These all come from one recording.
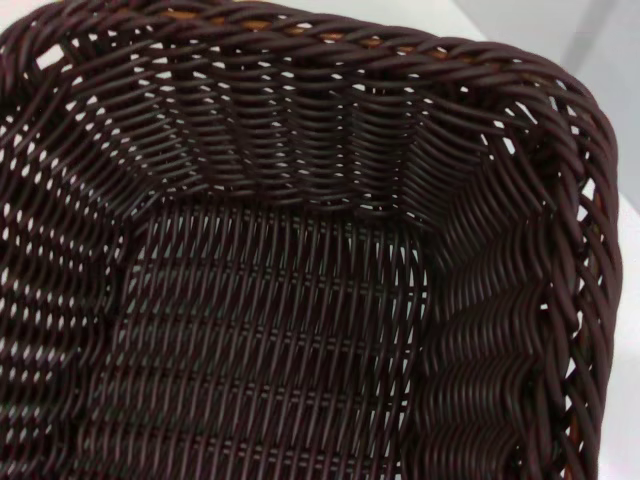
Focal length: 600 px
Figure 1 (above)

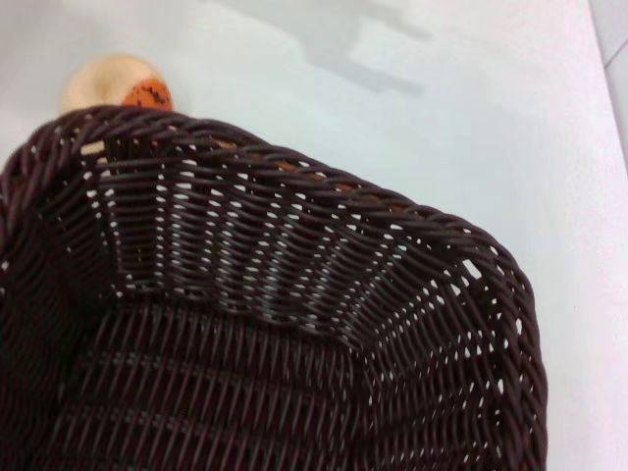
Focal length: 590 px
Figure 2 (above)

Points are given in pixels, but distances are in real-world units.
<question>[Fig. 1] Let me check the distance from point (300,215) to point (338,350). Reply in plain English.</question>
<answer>Point (300,215) and point (338,350) sit about 0.073 metres from each other.</answer>
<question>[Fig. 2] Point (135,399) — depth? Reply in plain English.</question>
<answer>The depth at point (135,399) is 0.338 metres.</answer>
